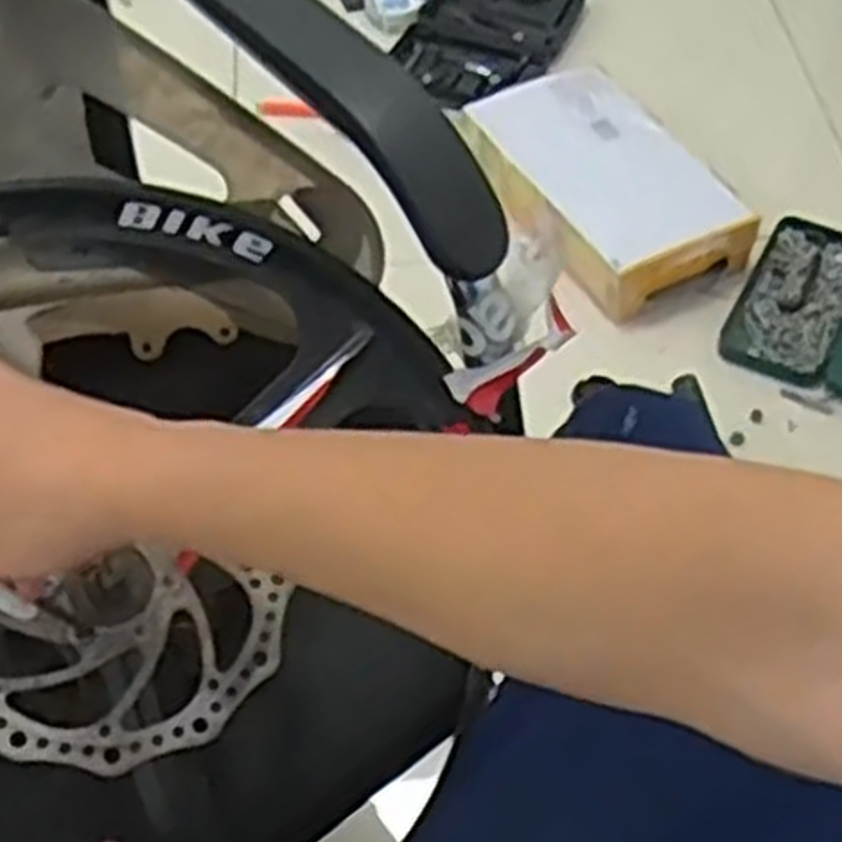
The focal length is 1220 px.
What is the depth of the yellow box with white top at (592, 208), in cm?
149.7
